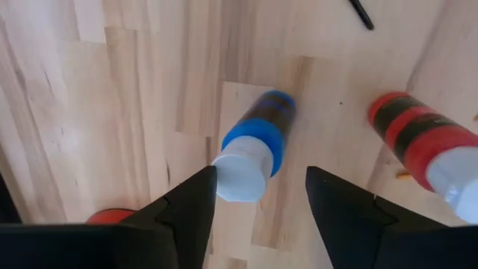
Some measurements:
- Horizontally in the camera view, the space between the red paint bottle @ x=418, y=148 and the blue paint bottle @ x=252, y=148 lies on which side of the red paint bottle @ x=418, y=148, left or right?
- Left.
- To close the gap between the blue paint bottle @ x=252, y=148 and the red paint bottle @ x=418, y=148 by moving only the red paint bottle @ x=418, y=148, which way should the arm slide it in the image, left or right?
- Left.
